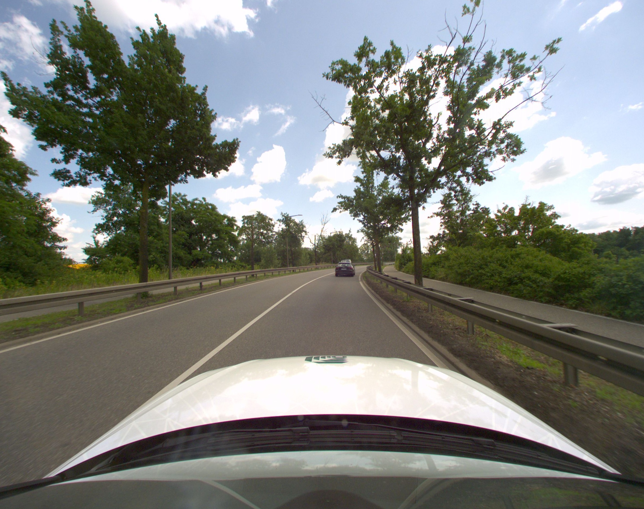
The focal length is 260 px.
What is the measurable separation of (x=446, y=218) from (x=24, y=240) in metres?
30.4

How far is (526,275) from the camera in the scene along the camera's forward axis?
8.35 metres

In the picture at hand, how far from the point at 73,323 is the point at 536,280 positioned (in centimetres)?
1276

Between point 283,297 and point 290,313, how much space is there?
338cm

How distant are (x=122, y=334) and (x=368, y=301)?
7079 millimetres

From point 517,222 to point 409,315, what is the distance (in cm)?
1064

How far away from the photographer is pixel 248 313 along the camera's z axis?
293 inches

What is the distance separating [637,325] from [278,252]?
45615 millimetres

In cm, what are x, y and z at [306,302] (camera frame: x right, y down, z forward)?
(-57, 171, 926)

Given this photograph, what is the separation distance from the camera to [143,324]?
19.8ft

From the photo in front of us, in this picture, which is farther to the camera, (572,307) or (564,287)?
(564,287)

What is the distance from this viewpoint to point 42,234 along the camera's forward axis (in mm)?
20948

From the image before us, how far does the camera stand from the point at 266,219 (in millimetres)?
58503

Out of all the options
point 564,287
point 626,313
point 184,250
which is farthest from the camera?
point 184,250

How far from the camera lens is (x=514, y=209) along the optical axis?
13.9 m

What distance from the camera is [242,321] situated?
6.41 metres

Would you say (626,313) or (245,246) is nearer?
(626,313)

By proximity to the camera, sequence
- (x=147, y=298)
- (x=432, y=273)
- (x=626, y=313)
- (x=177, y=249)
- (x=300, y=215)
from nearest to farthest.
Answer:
(x=626, y=313), (x=147, y=298), (x=432, y=273), (x=177, y=249), (x=300, y=215)

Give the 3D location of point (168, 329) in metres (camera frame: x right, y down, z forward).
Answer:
(-3.43, 1.65, 5.67)

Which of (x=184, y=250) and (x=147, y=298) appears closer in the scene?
(x=147, y=298)

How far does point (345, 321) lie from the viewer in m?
6.30

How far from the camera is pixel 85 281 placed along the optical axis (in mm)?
14697

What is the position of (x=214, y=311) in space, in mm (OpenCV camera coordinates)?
(-3270, 1702, 7752)
